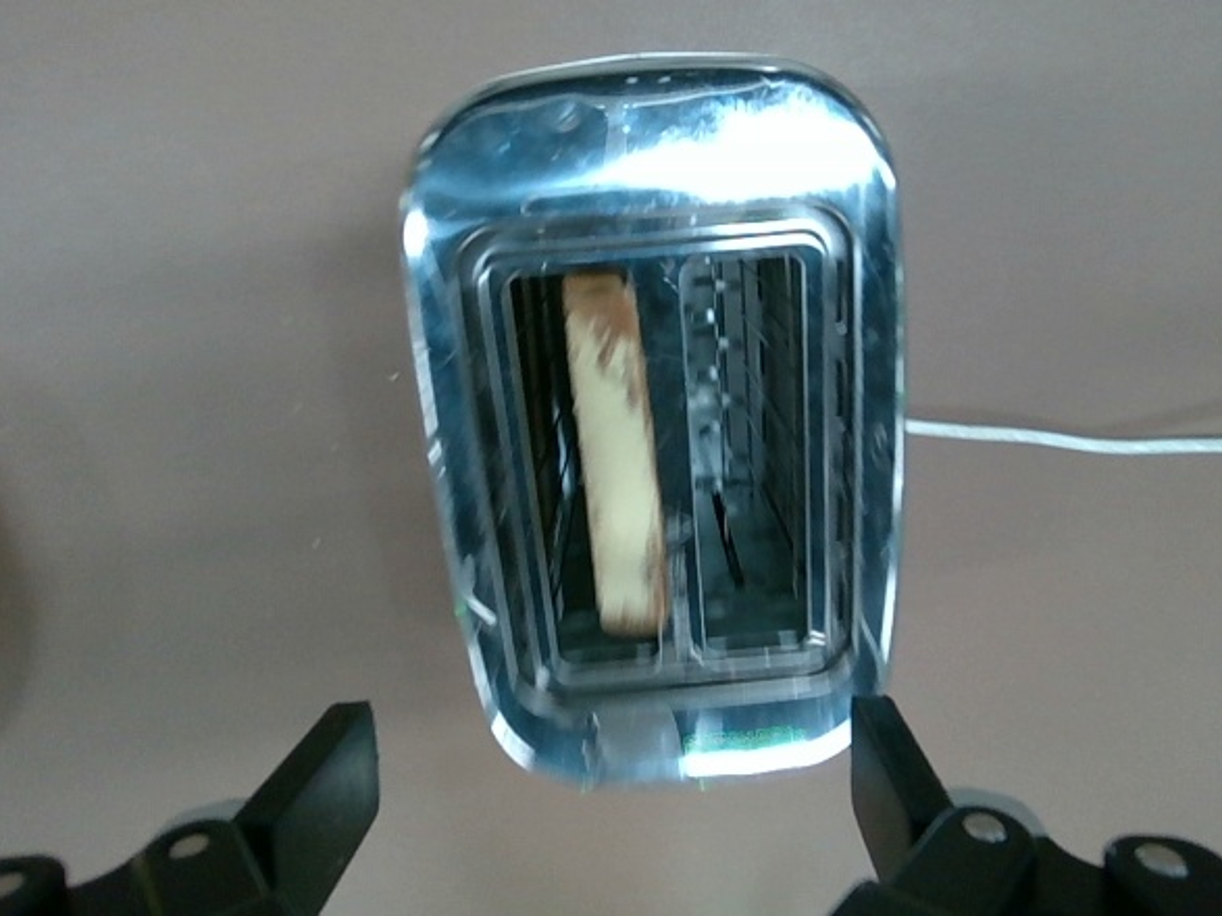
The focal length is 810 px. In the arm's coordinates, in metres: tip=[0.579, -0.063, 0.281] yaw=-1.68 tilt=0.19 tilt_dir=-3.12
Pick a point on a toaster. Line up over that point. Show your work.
Toaster: at (640, 148)
Spot straight below the gripper: (622, 510)
Offset right in the image ≈ 0.008 m
Offset up in the image ≈ 0.112 m
Image right, in the arm's axes = (cos(yaw), sin(yaw)) = (cos(-1.68), sin(-1.68)) = (-0.109, -0.994)
Image up, in the arm's axes = (-sin(yaw), cos(yaw)) = (0.994, -0.109)
Move = offset right × image right + offset up × image up = 0.008 × (-0.109, -0.994) + 0.112 × (0.994, -0.109) = (0.110, -0.020) m
Goal = tip + move = (0.579, -0.063) + (0.110, -0.020) = (0.689, -0.083) m
Distance to move = √(0.110² + (-0.020)²) = 0.112 m
Lined up already (within 0.02 m)? 0.112 ≥ 0.02, so no
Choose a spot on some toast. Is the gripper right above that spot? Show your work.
Toast: at (615, 459)
Spot straight below the gripper: (622, 510)
Offset right in the image ≈ -0.002 m
Offset up in the image ≈ 0.018 m
Image right, in the arm's axes = (cos(yaw), sin(yaw)) = (cos(-1.68), sin(-1.68)) = (-0.109, -0.994)
Image up, in the arm's axes = (-sin(yaw), cos(yaw)) = (0.994, -0.109)
Move = offset right × image right + offset up × image up = -0.002 × (-0.109, -0.994) + 0.018 × (0.994, -0.109) = (0.018, 0.000) m
Goal = tip + move = (0.579, -0.063) + (0.018, 0.000) = (0.597, -0.063) m
Distance to move = √(0.018² + 0.000²) = 0.018 m
Lined up (within 0.02 m)? 0.018 < 0.02, so yes
